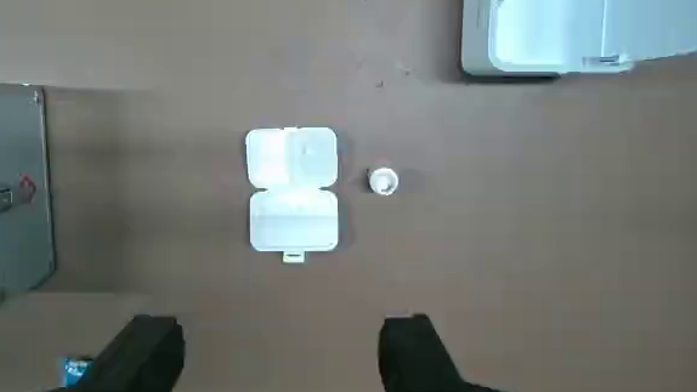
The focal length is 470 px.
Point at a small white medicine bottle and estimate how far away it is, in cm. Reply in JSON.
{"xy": [383, 182], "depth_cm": 55.6}
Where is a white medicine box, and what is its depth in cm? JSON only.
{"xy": [293, 189], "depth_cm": 58.9}
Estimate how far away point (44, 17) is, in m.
0.576
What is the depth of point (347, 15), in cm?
56.7
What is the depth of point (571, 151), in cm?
58.5
